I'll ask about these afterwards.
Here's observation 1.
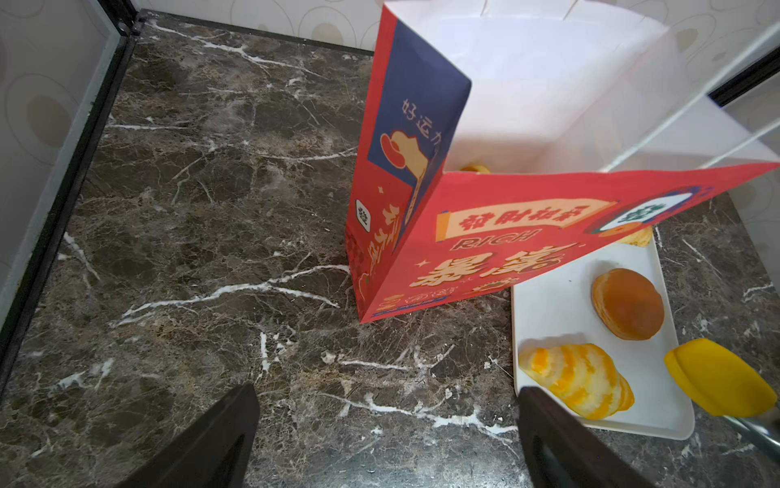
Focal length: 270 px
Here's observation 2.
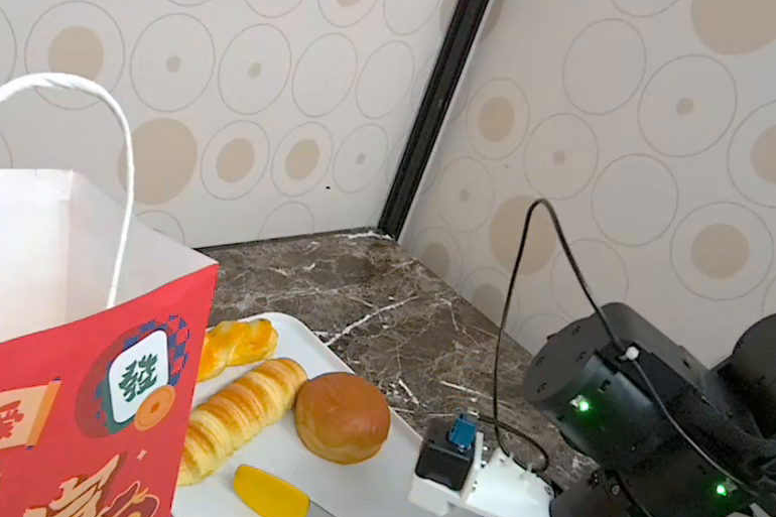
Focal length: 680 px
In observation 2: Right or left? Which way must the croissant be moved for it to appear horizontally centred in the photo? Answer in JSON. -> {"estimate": "right"}
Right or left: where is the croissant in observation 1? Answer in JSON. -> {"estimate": "right"}
